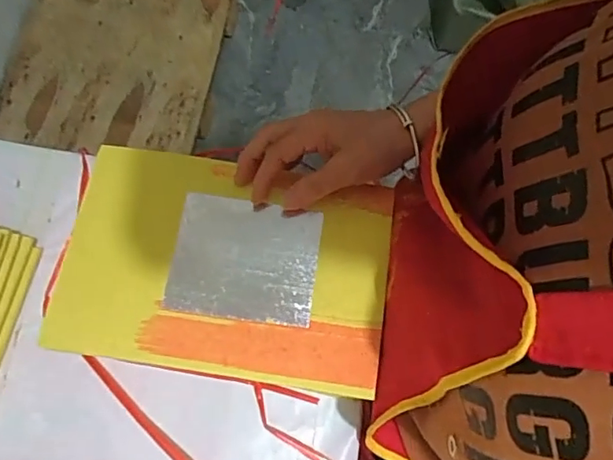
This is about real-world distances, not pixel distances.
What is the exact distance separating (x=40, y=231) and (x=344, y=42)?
1.284 metres

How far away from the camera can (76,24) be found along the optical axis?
1397 mm

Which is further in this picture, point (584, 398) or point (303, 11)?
point (303, 11)

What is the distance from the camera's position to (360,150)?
0.369m

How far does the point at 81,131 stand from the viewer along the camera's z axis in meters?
1.405

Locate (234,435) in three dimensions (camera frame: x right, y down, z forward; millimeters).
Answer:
(-64, 180, 465)

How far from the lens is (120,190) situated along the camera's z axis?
0.390 metres

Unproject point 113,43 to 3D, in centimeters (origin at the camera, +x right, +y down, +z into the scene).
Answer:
(-52.3, -50.5, 143.8)

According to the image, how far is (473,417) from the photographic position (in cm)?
22.7

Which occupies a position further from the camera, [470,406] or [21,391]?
[21,391]

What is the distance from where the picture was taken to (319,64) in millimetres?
1563

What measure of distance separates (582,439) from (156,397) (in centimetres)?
37.3

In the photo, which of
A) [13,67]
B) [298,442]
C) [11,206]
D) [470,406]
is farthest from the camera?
[13,67]

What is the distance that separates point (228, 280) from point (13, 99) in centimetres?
136.1

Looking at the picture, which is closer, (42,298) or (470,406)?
(470,406)

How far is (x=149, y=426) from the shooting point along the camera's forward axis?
42.2cm

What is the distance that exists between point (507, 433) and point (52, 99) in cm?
147.2

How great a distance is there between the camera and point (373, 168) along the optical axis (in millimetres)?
372

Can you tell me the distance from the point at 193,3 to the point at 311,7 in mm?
355

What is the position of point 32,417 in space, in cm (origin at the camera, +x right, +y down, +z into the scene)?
(-22.6, 15.4, 43.8)

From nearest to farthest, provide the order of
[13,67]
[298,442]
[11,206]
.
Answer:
[298,442], [11,206], [13,67]

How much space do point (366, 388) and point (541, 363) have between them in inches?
7.22

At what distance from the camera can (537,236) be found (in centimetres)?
20.4
